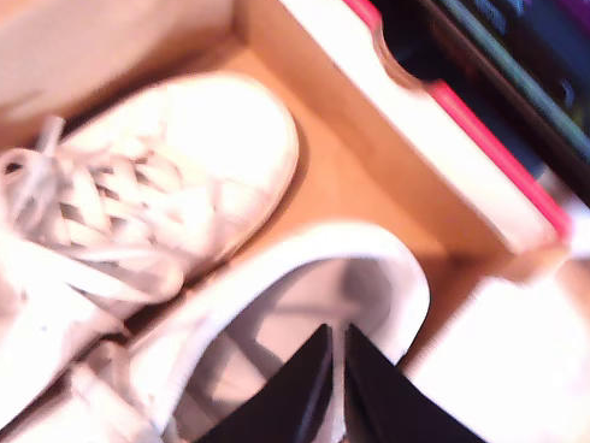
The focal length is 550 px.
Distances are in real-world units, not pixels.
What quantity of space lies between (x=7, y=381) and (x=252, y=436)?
16.2 centimetres

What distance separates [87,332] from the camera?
21.9 cm

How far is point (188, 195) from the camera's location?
0.818 ft

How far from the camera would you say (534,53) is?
0.217 meters

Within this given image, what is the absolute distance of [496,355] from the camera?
0.336 meters

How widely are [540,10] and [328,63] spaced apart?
10.3cm

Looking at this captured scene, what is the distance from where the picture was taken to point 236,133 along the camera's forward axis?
0.911ft

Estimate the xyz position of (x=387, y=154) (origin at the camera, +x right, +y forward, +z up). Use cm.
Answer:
(4.9, 28.7, 3.6)

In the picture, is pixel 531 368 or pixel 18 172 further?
pixel 531 368

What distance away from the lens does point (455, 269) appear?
298 mm

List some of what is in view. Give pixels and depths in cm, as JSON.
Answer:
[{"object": "white leather sneakers", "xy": [154, 192], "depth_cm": 24.3}]

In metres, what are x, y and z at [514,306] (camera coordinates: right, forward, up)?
(0.142, 0.346, -0.055)

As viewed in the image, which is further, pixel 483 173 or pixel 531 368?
pixel 531 368

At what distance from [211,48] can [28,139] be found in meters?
0.112

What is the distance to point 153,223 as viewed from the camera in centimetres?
23.7

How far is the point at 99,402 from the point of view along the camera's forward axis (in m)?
0.205

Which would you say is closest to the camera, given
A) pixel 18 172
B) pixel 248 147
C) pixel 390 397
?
pixel 390 397

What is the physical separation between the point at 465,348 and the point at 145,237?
208 millimetres
